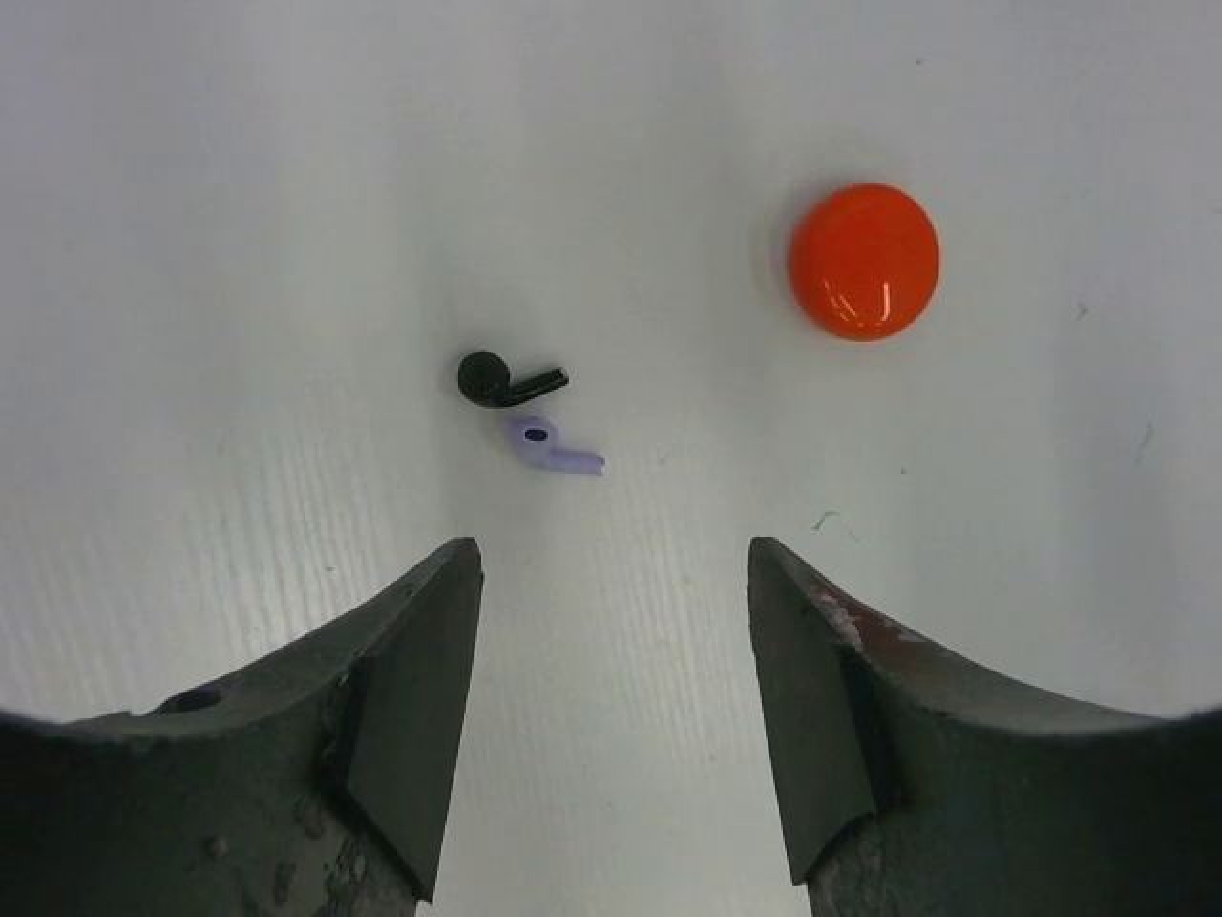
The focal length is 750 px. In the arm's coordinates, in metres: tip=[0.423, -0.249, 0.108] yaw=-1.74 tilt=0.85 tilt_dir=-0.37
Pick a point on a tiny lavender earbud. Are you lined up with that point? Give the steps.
Tiny lavender earbud: at (531, 434)
Spot straight below the gripper: (552, 506)
Offset right in the picture: about -0.007 m
Offset up in the picture: about 0.023 m
Picture right, in the arm's axes = (cos(yaw), sin(yaw)) = (cos(-1.74), sin(-1.74)) = (-0.168, -0.986)
Picture up, in the arm's axes = (-sin(yaw), cos(yaw)) = (0.986, -0.168)
Move = offset right * picture right + offset up * picture up = -0.007 * (-0.168, -0.986) + 0.023 * (0.986, -0.168) = (0.024, 0.003) m
New position = tip + move = (0.423, -0.249) + (0.024, 0.003) = (0.447, -0.246) m
Distance to move = sqrt(0.024^2 + 0.003^2) = 0.024 m
Lined up (within 0.02 m)? 0.024 >= 0.02, so no
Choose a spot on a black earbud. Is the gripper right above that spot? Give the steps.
Black earbud: at (485, 383)
Spot straight below the gripper: (552, 506)
Offset right in the picture: about -0.021 m
Offset up in the picture: about 0.038 m
Picture right, in the arm's axes = (cos(yaw), sin(yaw)) = (cos(-1.74), sin(-1.74)) = (-0.168, -0.986)
Picture up, in the arm's axes = (-sin(yaw), cos(yaw)) = (0.986, -0.168)
Move = offset right * picture right + offset up * picture up = -0.021 * (-0.168, -0.986) + 0.038 * (0.986, -0.168) = (0.041, 0.014) m
New position = tip + move = (0.423, -0.249) + (0.041, 0.014) = (0.464, -0.235) m
Distance to move = sqrt(0.041^2 + 0.014^2) = 0.043 m
Lined up (within 0.02 m)? 0.043 >= 0.02, so no
